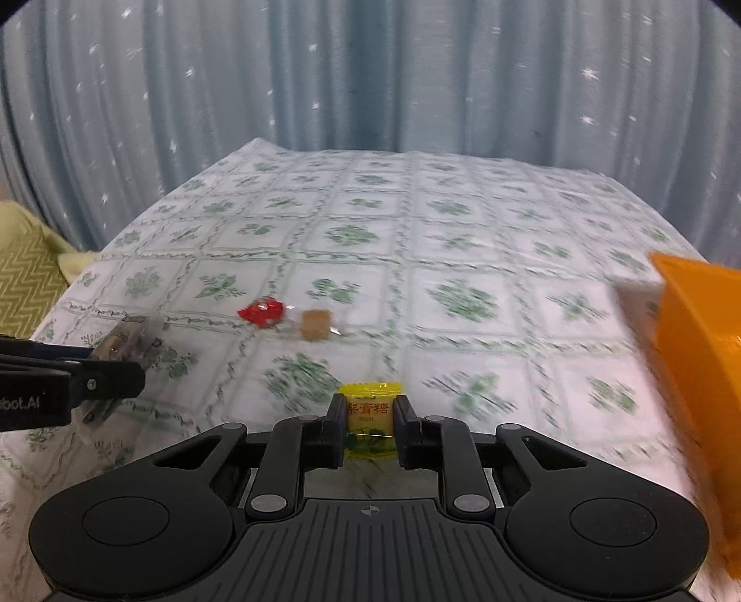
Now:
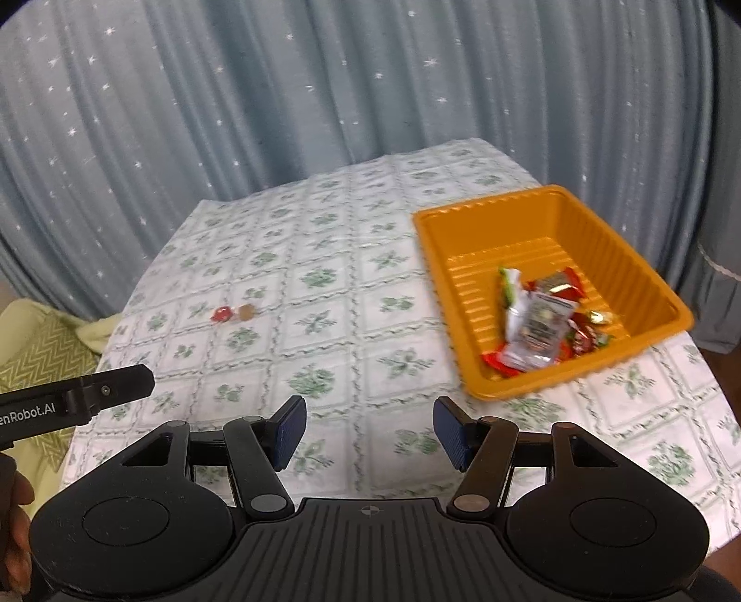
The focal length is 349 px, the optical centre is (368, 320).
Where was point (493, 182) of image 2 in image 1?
[662, 239]
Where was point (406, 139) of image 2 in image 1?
[529, 150]
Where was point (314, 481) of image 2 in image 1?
out of view
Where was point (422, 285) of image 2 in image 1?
[638, 370]
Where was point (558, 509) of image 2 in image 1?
on the gripper
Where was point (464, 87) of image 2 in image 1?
[615, 116]
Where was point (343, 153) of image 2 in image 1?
[458, 137]
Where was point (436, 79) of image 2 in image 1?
[588, 95]
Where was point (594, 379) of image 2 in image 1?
out of view
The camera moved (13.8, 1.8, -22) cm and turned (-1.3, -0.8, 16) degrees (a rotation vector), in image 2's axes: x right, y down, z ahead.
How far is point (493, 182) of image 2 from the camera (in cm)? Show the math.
In image 1: (662, 239)
Lens distortion: too large to triangulate
Estimated depth ≈ 54.9 cm
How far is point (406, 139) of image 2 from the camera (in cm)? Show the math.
In image 1: (529, 150)
Lens distortion: too large to triangulate
Estimated depth ≈ 81.9 cm
